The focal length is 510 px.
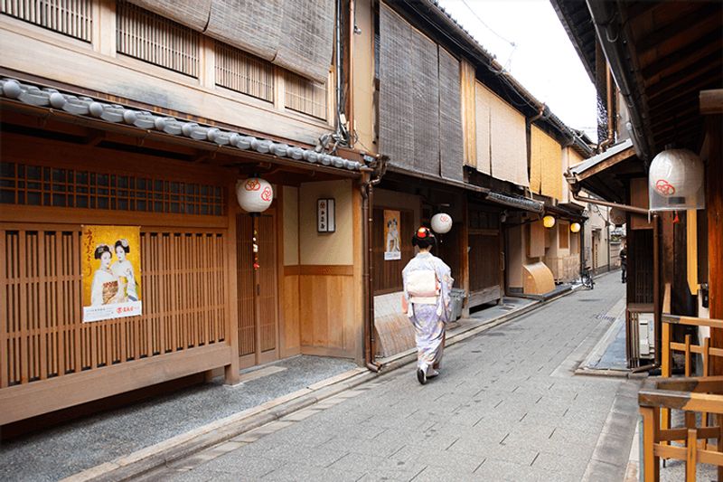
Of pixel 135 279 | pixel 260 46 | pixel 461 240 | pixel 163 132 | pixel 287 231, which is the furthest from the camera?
pixel 461 240

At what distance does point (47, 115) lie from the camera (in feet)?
16.6

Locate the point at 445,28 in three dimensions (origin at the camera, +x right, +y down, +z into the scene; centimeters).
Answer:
(235, -596, 1443)

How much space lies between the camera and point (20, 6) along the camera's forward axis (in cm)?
564

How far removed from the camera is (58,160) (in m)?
6.30

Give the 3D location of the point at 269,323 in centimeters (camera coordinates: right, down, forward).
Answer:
(-188, 168, 1051)

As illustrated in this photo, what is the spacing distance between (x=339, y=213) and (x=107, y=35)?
17.8 ft

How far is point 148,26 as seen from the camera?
7.06 metres

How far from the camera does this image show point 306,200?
11.2 m

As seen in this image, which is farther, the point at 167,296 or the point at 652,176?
the point at 167,296

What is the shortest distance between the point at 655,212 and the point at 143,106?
8696 millimetres

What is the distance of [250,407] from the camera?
7641mm

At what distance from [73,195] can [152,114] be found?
1.45 m

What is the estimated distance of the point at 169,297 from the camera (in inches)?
306

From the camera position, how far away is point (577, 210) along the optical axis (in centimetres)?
3080

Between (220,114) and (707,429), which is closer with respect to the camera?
(707,429)

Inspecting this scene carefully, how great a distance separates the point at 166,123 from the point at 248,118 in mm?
2647

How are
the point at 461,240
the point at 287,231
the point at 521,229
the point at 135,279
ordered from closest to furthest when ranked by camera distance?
the point at 135,279 → the point at 287,231 → the point at 461,240 → the point at 521,229

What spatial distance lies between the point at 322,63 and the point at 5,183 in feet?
20.0

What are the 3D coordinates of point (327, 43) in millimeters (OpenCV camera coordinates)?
(-672, -3905, 10188)

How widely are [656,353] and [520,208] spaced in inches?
430

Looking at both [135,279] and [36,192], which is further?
[135,279]

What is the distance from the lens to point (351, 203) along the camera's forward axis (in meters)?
10.6
